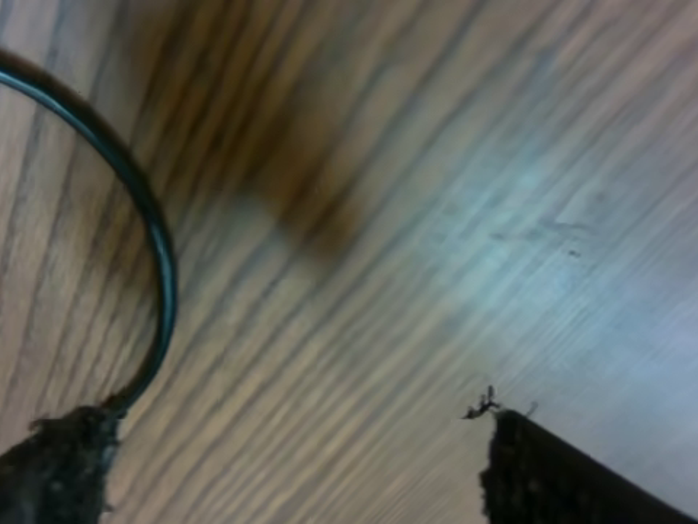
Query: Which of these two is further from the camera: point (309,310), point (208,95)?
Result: Point (309,310)
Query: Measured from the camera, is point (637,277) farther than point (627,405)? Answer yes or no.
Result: No
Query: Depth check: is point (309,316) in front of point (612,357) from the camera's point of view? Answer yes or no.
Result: Yes
